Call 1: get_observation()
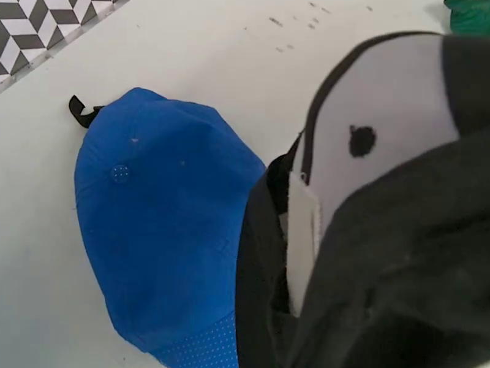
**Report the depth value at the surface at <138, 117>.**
approximately 14.0 inches

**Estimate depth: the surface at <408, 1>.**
approximately 19.8 inches

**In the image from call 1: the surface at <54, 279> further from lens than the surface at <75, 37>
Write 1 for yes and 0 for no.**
0

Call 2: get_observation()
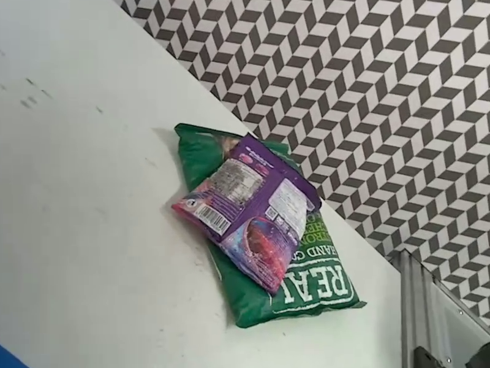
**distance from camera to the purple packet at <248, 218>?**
approximately 17.2 inches

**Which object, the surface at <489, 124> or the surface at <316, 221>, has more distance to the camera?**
the surface at <489, 124>

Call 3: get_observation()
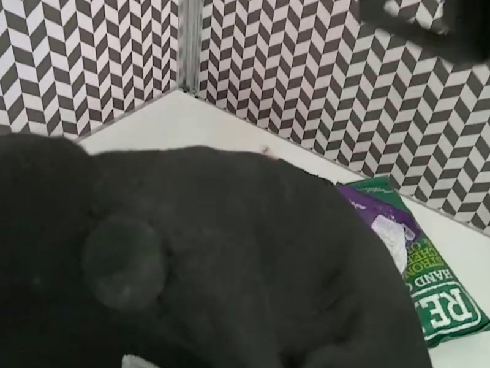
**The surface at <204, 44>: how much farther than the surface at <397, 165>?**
approximately 4.1 inches

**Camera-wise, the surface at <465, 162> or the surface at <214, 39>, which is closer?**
the surface at <465, 162>

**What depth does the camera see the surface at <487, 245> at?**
approximately 22.9 inches

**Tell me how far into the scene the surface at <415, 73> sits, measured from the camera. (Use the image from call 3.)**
approximately 23.6 inches

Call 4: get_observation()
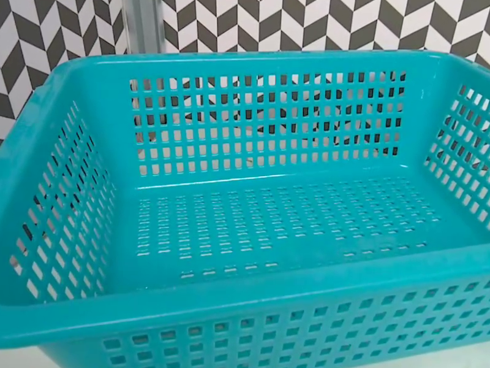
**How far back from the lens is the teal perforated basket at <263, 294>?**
approximately 6.0 inches

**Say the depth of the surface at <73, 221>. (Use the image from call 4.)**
approximately 10.2 inches

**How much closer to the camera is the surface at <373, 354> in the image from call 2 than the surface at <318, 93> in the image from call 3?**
8.1 inches

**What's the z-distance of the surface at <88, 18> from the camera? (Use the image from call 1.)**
approximately 20.6 inches

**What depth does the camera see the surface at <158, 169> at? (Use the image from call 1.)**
approximately 13.3 inches

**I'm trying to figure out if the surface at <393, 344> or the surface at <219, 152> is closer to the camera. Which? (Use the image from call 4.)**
the surface at <393, 344>

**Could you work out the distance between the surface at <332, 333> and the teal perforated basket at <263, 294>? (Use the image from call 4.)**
approximately 2.7 inches

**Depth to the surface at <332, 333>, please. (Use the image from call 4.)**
approximately 8.0 inches

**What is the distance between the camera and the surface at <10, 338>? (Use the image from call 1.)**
approximately 13.8 inches

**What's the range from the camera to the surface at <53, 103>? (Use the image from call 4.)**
approximately 10.4 inches

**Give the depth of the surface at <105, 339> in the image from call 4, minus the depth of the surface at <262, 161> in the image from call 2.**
-13.1 inches

